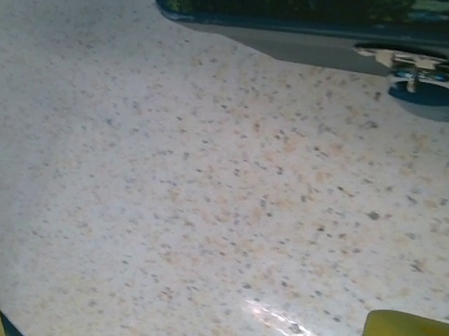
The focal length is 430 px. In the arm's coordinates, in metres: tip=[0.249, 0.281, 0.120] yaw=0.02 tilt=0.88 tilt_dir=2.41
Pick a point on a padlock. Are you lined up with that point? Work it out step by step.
Padlock: at (424, 86)
Where the gripper would land, going straight down: (361, 274)
Gap right in the picture ~ 0.034 m
Gap up in the picture ~ 0.063 m
Picture right, in the arm's axes = (cos(yaw), sin(yaw)) = (cos(0.02), sin(0.02)) = (1.000, 0.020)
Picture up, in the arm's axes = (-sin(yaw), cos(yaw)) = (-0.020, 1.000)
Move = gap right * picture right + gap up * picture up = 0.034 * (1.000, 0.020) + 0.063 * (-0.020, 1.000) = (0.033, 0.064) m
Goal = tip + move = (0.249, 0.281) + (0.033, 0.064) = (0.282, 0.345) m
Distance to move = sqrt(0.033**2 + 0.064**2) = 0.072 m
Lined up (within 0.02 m)? 0.072 >= 0.02, so no
